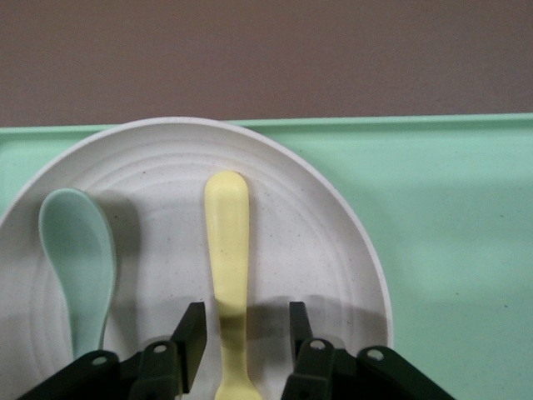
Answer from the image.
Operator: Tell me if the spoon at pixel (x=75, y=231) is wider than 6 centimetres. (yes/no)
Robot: no
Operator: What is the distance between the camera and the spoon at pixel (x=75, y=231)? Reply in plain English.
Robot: Around 16.0 centimetres.
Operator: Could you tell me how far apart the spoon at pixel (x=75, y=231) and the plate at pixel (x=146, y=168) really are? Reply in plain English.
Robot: Just about 4.7 centimetres.
